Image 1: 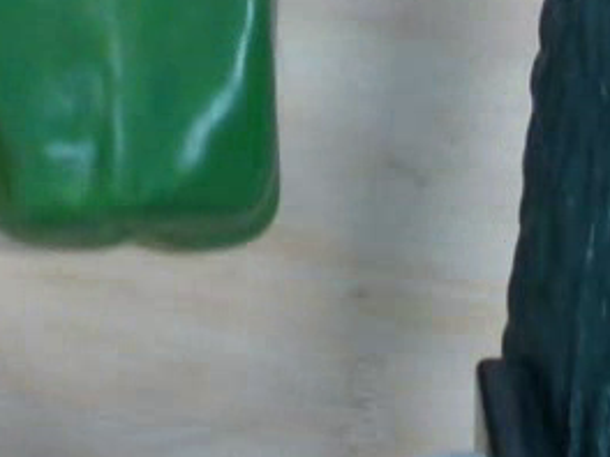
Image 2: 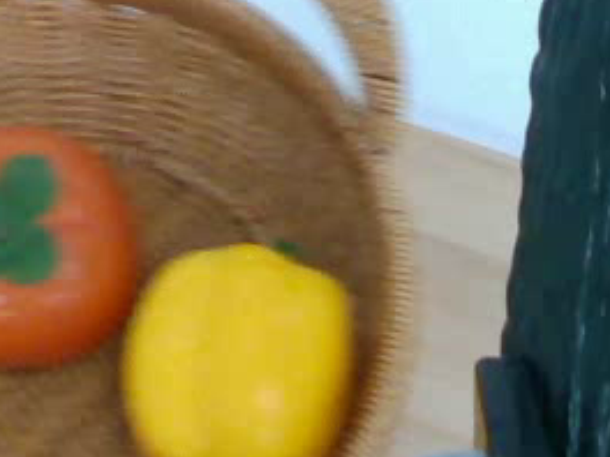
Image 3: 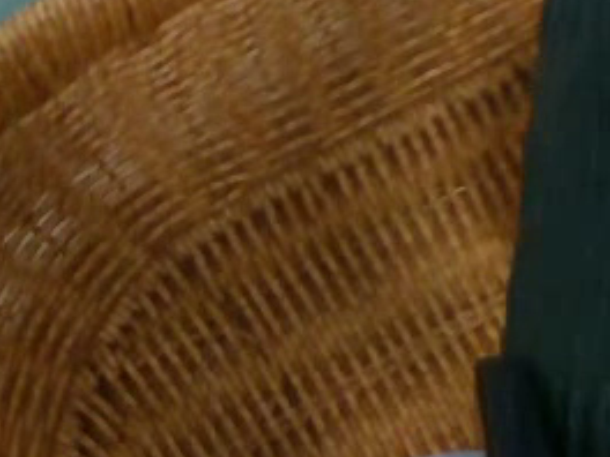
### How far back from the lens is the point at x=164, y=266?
0.384 m

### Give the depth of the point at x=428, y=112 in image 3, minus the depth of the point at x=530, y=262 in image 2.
0.201 m

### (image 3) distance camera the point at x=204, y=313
0.382 m

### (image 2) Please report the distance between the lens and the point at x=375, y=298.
0.468 m

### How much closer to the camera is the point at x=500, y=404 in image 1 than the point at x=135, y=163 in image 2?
0.381 m

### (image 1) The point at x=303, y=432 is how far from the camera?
0.297 m

